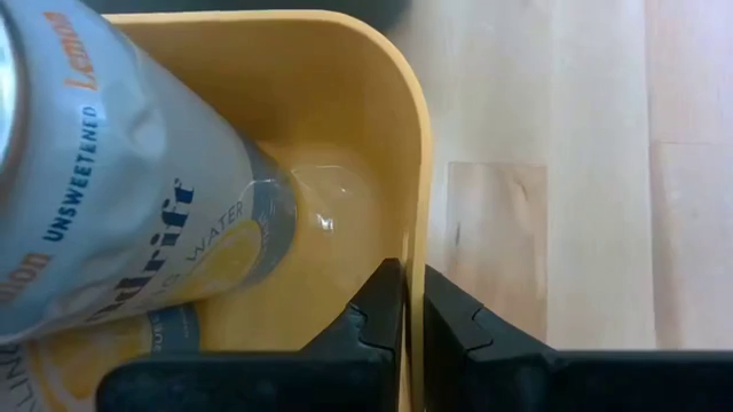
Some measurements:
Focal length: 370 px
After flipping this image so top swaps with bottom, is the can at column 149, row 213 on the left or right?
=> left
Drag the can at column 149, row 213 horizontally toward the nearest side edge of the frame. Which of its sides is at the back, left or right?
=> right
